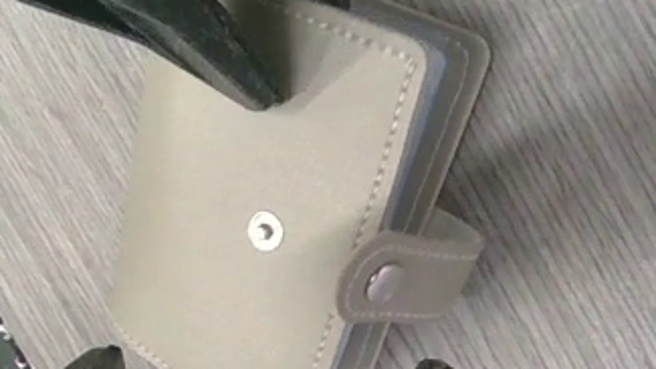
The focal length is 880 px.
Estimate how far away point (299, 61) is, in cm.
17.6
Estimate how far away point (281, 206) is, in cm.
19.1
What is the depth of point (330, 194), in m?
0.183
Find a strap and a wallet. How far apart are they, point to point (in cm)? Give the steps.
Strap: pixel (406, 271), depth ≈ 18.2 cm
Wallet: pixel (293, 249), depth ≈ 19.2 cm
Difference in the image plane ≈ 2.4 cm
Depth difference = 19.2 − 18.2 = 1.0 cm
Total distance = √(difference in the image plane² + depth difference²) = √(2.4² + 1.0²) = 2.6 cm
